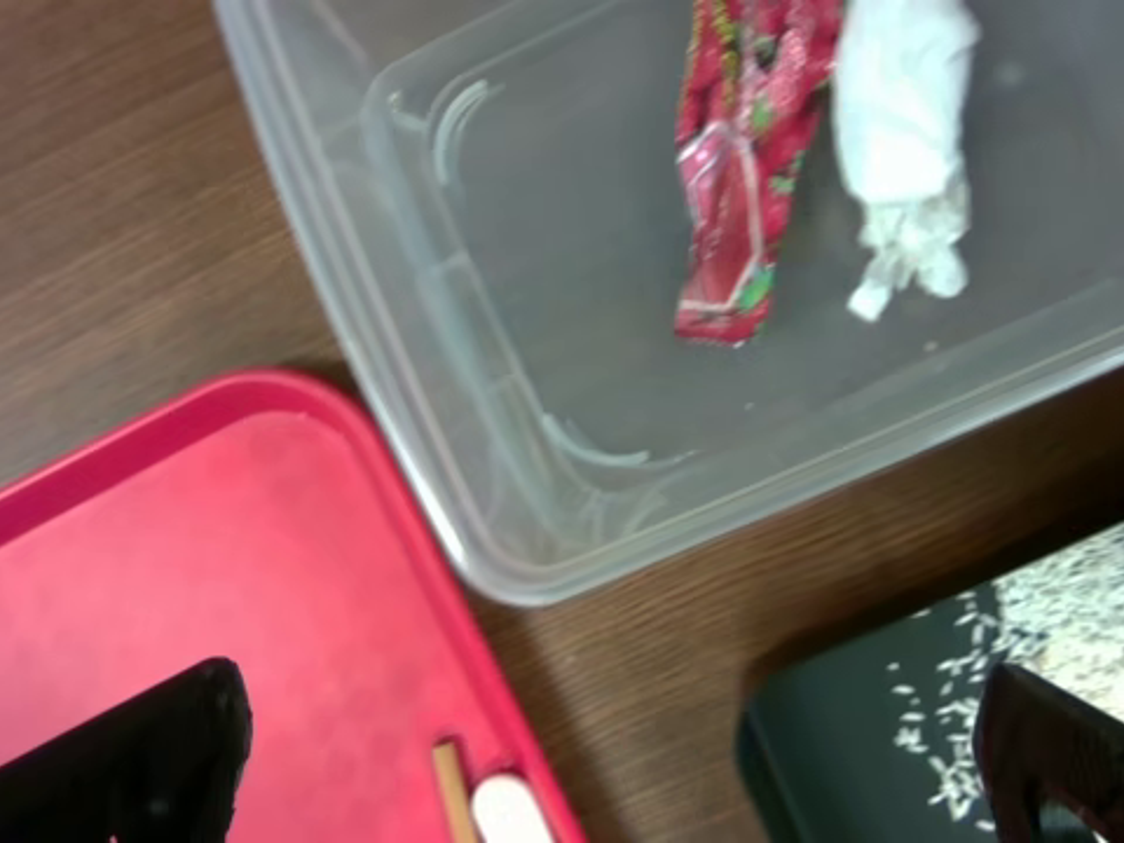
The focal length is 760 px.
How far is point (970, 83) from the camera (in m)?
0.265
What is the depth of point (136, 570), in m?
0.273
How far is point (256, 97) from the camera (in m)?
0.172
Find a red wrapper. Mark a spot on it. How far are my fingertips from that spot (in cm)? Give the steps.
Where the fingertips would meet: pixel (609, 699), depth: about 9.5 cm
Red wrapper: pixel (762, 50), depth: about 24.9 cm
Forward = object depth - fingertip depth = 24.9 - 9.5 = 15.4 cm
Right of the fingertips: about 5.0 cm
Down from the fingertips: about -15.6 cm
Total distance = sqrt(forward^2 + right^2 + down^2) = sqrt(15.4^2 + 5.0^2 + (-15.6)^2) = 22.5 cm
